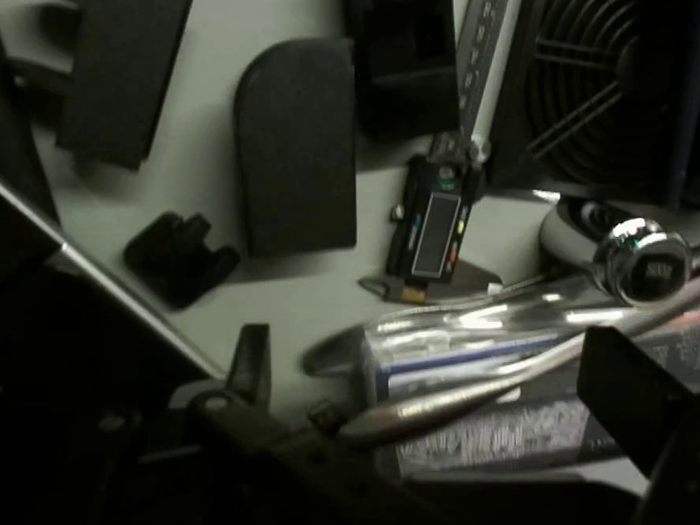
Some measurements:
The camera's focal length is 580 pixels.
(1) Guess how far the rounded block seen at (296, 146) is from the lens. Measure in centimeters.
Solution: 23.0 centimeters
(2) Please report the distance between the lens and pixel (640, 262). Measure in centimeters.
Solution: 24.9 centimeters
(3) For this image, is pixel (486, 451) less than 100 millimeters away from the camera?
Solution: nope
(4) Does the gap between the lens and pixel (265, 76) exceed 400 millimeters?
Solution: nope
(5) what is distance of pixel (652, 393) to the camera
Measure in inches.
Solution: 5.2 inches
